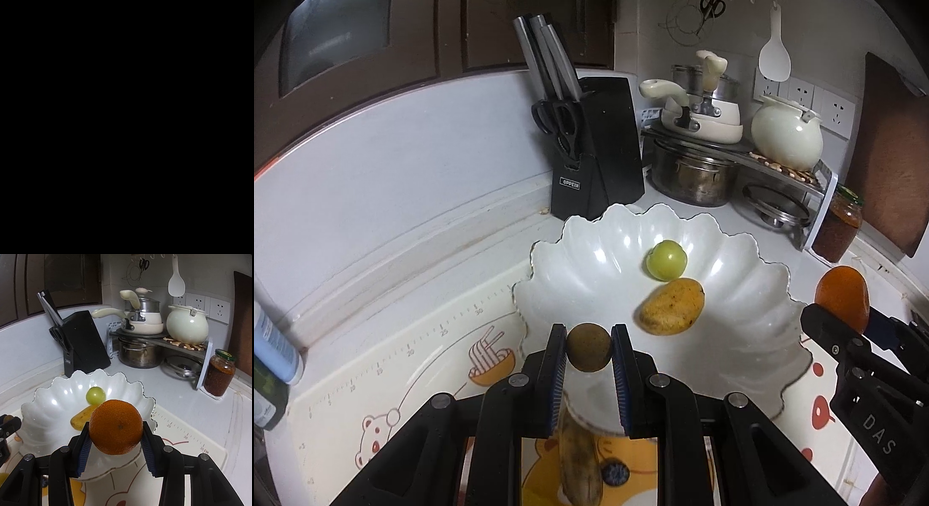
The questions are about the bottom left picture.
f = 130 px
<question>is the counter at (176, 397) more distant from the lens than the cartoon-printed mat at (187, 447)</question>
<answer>Yes</answer>
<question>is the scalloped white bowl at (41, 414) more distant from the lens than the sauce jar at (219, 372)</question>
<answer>No</answer>
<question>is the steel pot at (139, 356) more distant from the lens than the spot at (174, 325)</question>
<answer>Yes</answer>
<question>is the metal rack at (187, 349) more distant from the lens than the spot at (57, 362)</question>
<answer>No</answer>
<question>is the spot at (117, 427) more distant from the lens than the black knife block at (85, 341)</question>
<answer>No</answer>
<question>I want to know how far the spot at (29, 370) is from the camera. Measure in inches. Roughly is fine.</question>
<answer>15</answer>
